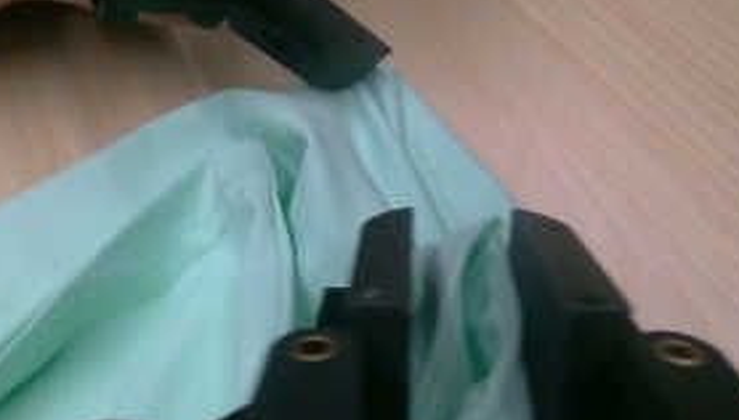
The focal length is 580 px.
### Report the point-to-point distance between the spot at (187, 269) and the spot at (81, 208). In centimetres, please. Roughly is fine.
About 4 centimetres apart.

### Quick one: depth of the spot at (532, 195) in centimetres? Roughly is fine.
The depth is 15 centimetres.

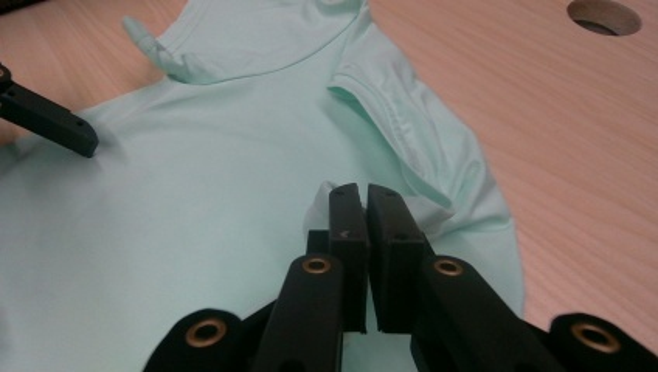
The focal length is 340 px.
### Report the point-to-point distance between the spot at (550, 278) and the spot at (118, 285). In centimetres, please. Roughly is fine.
About 18 centimetres apart.

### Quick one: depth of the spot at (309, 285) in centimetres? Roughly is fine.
The depth is 6 centimetres.

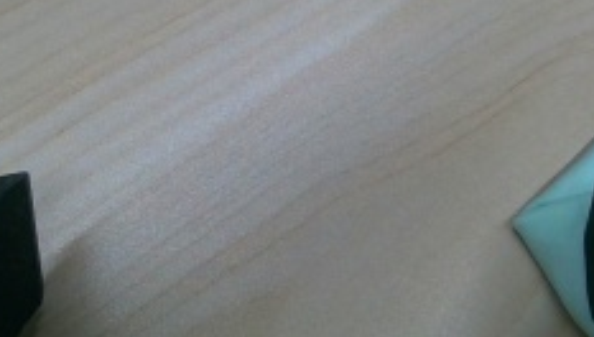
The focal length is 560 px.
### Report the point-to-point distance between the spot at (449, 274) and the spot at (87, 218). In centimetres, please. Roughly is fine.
About 7 centimetres apart.

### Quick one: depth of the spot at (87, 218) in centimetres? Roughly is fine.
The depth is 10 centimetres.

